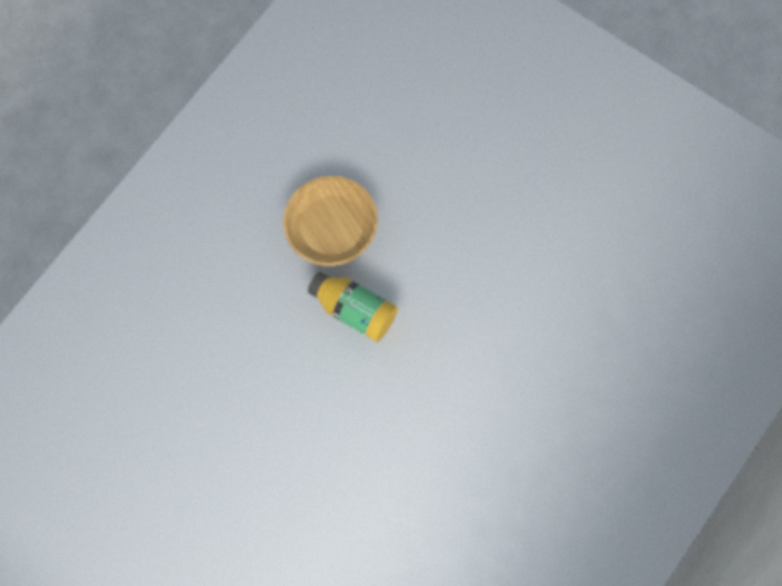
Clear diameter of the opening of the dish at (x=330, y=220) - 11 cm
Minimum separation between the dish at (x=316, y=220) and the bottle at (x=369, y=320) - 1 cm
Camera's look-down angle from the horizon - 74 degrees
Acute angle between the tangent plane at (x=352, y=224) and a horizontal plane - 1 degree
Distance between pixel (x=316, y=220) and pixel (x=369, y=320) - 16 cm
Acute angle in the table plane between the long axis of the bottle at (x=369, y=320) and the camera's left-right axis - 31 degrees
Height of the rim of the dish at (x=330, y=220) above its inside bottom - 2 cm
